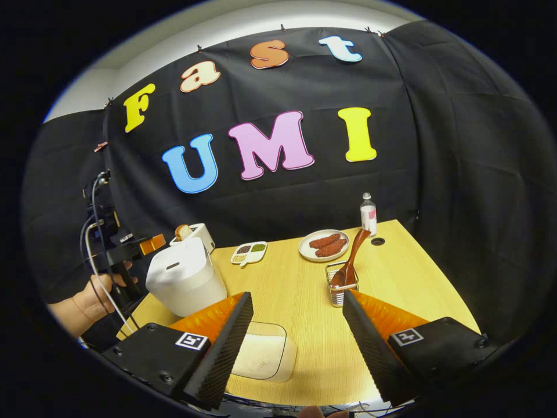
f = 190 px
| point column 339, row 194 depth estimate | 84.8 centimeters |
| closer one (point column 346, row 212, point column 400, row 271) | point column 400, row 271 |
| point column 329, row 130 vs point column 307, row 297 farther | point column 329, row 130 |
